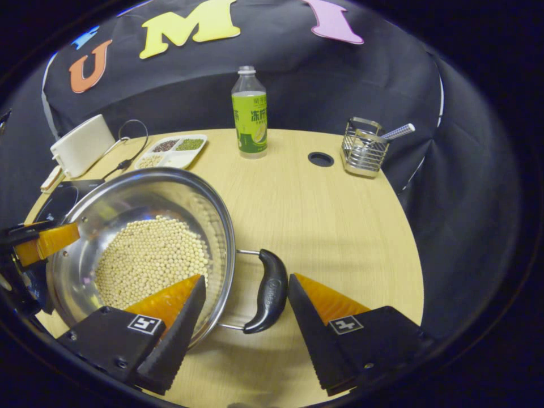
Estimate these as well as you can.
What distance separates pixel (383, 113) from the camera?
Around 46.9 cm.
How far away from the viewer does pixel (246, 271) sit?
It's roughly 20.3 cm from the lens.
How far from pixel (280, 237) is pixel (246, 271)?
Estimated: 6.9 cm.
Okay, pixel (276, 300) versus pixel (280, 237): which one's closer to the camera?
Pixel (276, 300) is closer to the camera.
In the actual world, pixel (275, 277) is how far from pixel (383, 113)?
Straight line: 66.8 cm.
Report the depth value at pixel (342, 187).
It's 31.7 cm away.
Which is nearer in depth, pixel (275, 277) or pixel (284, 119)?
It looks like pixel (275, 277) is nearer.
